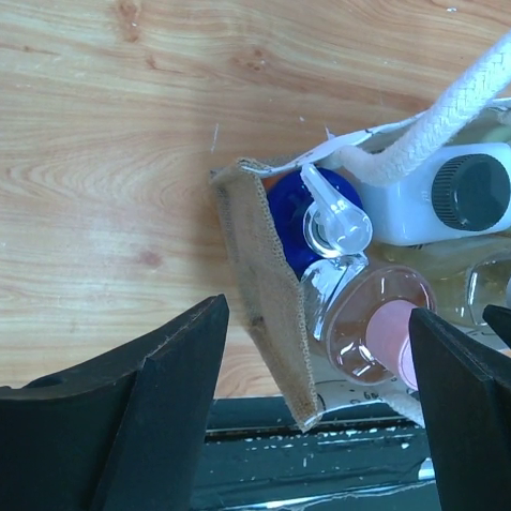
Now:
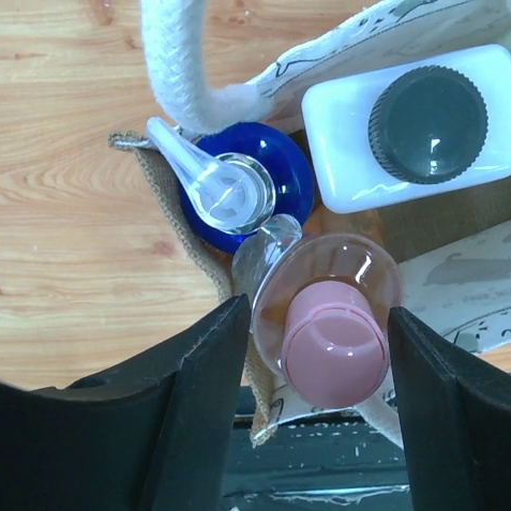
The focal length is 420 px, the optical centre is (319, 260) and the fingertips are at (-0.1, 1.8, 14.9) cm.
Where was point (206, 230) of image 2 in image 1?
[292, 250]
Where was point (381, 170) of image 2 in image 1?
[437, 219]
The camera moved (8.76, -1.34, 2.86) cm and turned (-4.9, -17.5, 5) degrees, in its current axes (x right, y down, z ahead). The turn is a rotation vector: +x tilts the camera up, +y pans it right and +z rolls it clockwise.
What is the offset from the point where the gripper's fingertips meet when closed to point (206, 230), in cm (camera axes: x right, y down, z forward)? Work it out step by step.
Same point in image 1: (292, 250)
Lens distortion: small
With the camera's turn undone = (292, 250) rotated by (4.9, 17.5, -5) degrees = (420, 210)
Parallax in x = 420 - 206 = 214 px
Pixels from centre = 420 - 319 = 101 px
Depth = (focal length * move right - pixels from centre * move ahead) / parallax = (420 * 8.76 - 101 * 2.86) / 214 = (3679.2 - 288.86) / 214 = 3390.34 / 214 = 15.8 cm
Right of the camera = (x - centre x) * depth / focal length = (206 - 319) * 15.8 / 420 = -4.3 cm
Down from the camera = (y - centre y) * depth / focal length = (230 - 260) * 15.8 / 420 = -1.1 cm
From the fingertips = (right, down, depth) - fingertips = (-4.3, -1.1, 15.8) - (-0.1, 1.8, 14.9) = (-4.2, -2.9, 0.9) cm
If I closed now, would that point be between the fingertips? no
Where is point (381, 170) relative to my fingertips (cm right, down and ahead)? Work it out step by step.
Same point in image 1: (437, 219)
Lens distortion: small
With the camera's turn undone = (437, 219) rotated by (4.9, 17.5, -5) degrees = (590, 155)
Parallax in x = 590 - 381 = 209 px
Pixels from centre = 590 - 319 = 271 px
Depth = (focal length * move right - pixels from centre * move ahead) / parallax = (420 * 8.76 - 271 * 2.86) / 209 = (3679.2 - 775.06) / 209 = 2904.14 / 209 = 13.9 cm
Right of the camera = (x - centre x) * depth / focal length = (381 - 319) * 13.9 / 420 = 2.1 cm
Down from the camera = (y - centre y) * depth / focal length = (170 - 260) * 13.9 / 420 = -3.0 cm
From the fingertips = (right, down, depth) - fingertips = (2.1, -3.0, 13.9) - (-0.1, 1.8, 14.9) = (2.2, -4.8, -1.0) cm
If I closed now, would that point be between the fingertips? no
